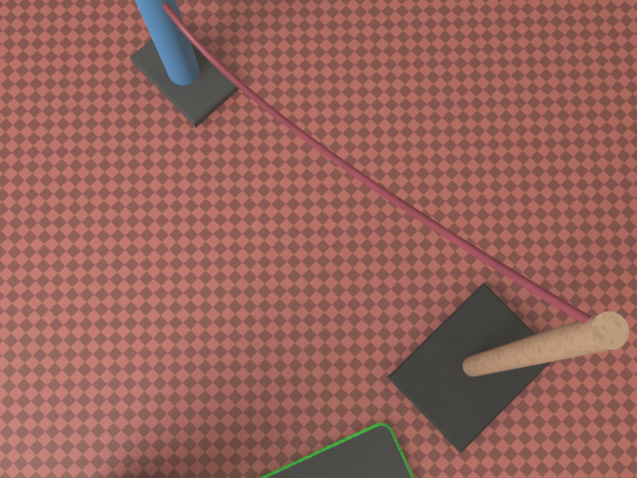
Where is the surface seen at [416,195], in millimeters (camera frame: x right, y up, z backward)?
(87, 38, -807)

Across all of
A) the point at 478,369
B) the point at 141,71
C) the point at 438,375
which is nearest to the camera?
the point at 478,369

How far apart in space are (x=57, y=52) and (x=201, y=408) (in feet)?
1.145

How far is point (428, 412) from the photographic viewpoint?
0.758 metres

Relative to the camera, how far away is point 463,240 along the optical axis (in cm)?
49.5

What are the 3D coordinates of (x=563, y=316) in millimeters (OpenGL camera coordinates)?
(212, -67, -788)

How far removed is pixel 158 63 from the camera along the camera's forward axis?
813mm

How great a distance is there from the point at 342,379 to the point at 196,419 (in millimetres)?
129

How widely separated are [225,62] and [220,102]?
0.141ft

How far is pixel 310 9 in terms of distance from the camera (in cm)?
83.9

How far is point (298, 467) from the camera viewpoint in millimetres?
756

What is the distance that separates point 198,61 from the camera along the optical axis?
0.814 meters

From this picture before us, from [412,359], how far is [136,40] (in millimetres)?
381

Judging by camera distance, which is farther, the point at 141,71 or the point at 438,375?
the point at 141,71

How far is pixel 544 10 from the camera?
0.839 meters

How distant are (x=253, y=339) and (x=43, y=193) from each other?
0.228 meters

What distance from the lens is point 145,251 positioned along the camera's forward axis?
798 millimetres

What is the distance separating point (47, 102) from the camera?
82.2cm

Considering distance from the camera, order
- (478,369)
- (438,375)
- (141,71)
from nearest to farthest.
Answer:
1. (478,369)
2. (438,375)
3. (141,71)

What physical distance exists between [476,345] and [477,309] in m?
0.030

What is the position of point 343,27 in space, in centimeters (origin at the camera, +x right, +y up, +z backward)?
(2.3, 19.4, -83.6)

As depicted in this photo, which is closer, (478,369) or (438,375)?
(478,369)
